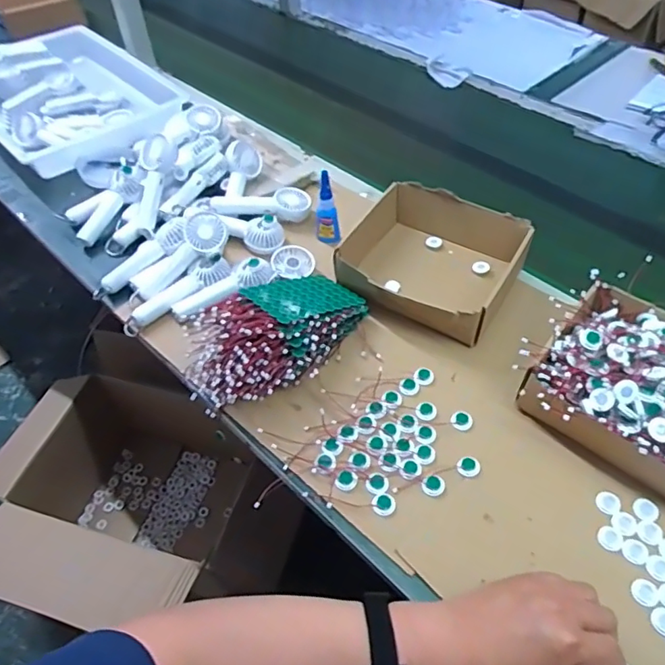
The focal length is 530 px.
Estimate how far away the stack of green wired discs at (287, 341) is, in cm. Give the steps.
Opposite edges: (187, 380), (364, 299)
Real span ≈ 23.2 cm
Span in pixels = sqrt((364 - 187)^2 + (380 - 299)^2) = 195 px
Distance from the camera = focal length * real span / span in pixels = 530 * 23.2 / 195 = 63.1 cm
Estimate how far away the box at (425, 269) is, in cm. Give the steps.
Opposite edges: (357, 223), (508, 293)
Real span ≈ 22.3 cm
Span in pixels = sqrt((508 - 357)^2 + (293 - 223)^2) = 166 px
Distance from the camera = focal length * real span / span in pixels = 530 * 22.3 / 166 = 71.2 cm
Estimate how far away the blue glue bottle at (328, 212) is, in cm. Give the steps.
Opposite edges: (322, 170), (334, 246)
Real span ≈ 11.0 cm
Span in pixels = sqrt((334 - 322)^2 + (246 - 170)^2) = 77 px
Distance from the camera = focal length * real span / span in pixels = 530 * 11.0 / 77 = 75.7 cm
